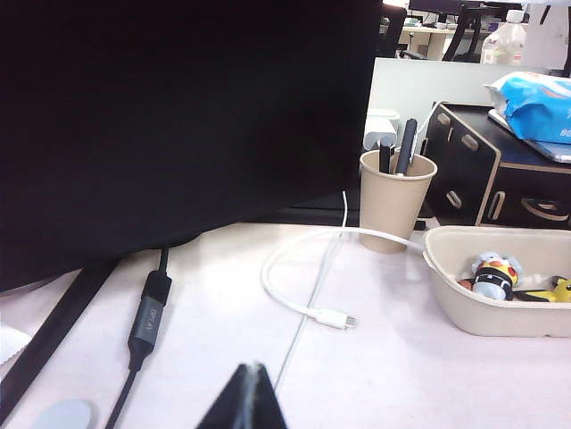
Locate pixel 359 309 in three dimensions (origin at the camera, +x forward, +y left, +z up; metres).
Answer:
(0.351, -0.057, -0.081)

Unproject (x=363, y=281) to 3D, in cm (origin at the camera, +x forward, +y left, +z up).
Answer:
(38.7, -6.7, -6.3)

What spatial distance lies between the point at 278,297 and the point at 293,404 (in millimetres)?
103

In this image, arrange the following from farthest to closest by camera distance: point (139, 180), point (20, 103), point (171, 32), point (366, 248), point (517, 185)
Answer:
point (366, 248), point (517, 185), point (139, 180), point (171, 32), point (20, 103)

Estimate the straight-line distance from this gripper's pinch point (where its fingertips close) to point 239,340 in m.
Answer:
0.228

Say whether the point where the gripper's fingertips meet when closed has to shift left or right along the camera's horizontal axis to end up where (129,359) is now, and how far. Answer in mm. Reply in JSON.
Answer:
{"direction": "left", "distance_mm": 104}

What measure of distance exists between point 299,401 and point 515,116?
0.338 metres

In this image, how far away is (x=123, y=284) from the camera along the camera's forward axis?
0.364m

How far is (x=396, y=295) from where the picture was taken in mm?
370

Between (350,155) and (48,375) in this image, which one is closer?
(48,375)

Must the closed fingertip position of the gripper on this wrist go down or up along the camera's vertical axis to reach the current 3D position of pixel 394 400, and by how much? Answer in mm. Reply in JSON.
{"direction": "down", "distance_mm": 87}

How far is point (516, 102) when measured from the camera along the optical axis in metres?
0.409

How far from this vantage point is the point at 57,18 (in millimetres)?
229

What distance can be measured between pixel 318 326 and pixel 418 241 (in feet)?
0.589

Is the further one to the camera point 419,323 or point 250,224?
point 250,224

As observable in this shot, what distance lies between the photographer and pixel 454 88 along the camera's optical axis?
57.2 cm

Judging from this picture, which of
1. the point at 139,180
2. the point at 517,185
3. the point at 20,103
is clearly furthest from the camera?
the point at 517,185

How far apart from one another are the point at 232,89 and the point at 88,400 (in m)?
0.237

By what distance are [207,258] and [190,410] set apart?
16.8 centimetres

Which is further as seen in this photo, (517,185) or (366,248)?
(366,248)

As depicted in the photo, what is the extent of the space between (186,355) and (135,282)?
0.102 meters

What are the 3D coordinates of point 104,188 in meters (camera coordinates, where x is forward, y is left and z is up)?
(0.293, 0.135, 0.020)

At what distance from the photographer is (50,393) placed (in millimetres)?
264

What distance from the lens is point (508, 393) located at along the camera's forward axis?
283mm

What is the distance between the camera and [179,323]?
32.6 cm

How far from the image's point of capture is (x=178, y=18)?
0.870ft

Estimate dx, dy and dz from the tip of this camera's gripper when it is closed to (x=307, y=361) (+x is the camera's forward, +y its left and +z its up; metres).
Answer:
(0.204, -0.020, -0.070)
